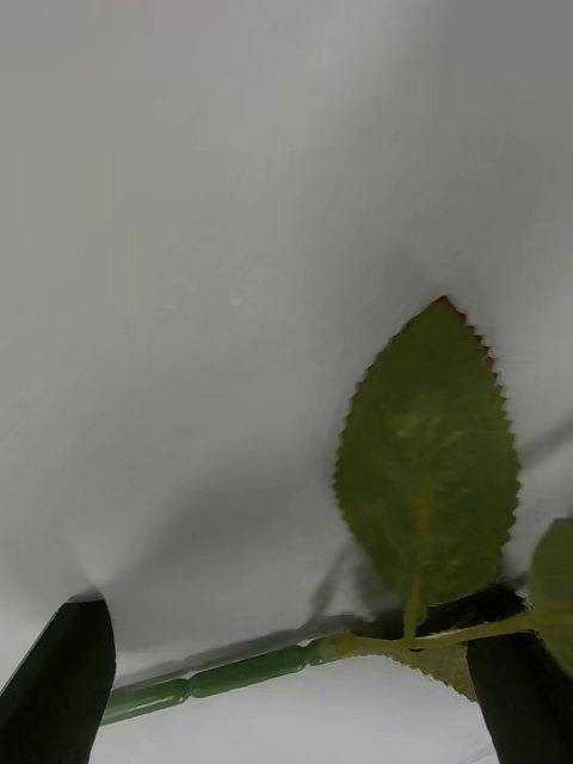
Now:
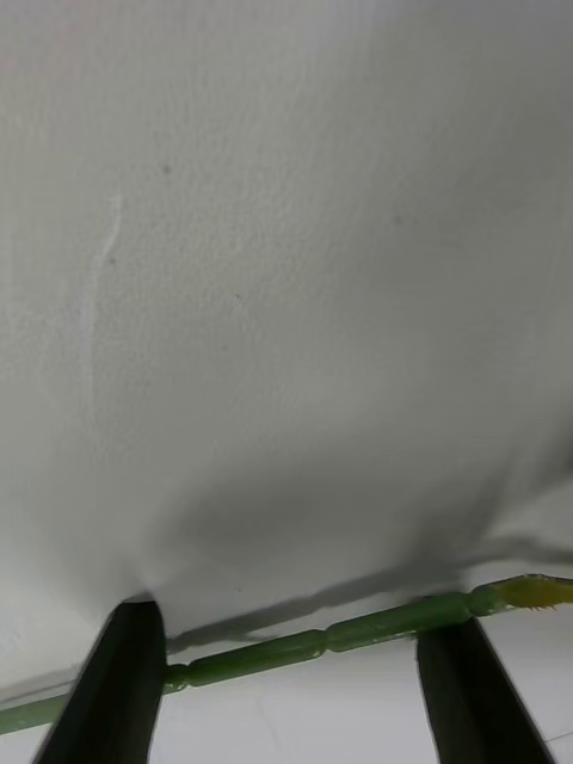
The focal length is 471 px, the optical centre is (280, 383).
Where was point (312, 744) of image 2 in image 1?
out of view
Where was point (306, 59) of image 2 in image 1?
[81, 357]
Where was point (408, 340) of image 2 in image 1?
[189, 500]
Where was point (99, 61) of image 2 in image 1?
out of view
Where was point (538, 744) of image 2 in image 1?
out of view
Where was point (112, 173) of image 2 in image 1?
out of view
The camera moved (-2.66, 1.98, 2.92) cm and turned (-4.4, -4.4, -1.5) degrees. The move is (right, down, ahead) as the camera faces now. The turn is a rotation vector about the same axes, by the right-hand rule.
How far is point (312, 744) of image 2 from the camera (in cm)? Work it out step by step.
In image 1: out of view, so can't triangulate
Estimated depth: about 14.5 cm
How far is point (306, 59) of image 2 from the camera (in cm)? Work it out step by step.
In image 1: (81, 357)
Lens distortion: small
With the camera's turn undone = (81, 357) rotated by (4.4, 4.4, 1.5) degrees = (122, 317)
Parallax in y = 317 - 59 = 258 px
Pixels from centre = 317 - 383 = -66 px
Depth = (focal length * move down - pixels from centre * move ahead) / parallax = (471 * 1.98 - (-66) * 2.92) / 258 = (932.58 - (-192.72)) / 258 = 1125.3 / 258 = 4.4 cm
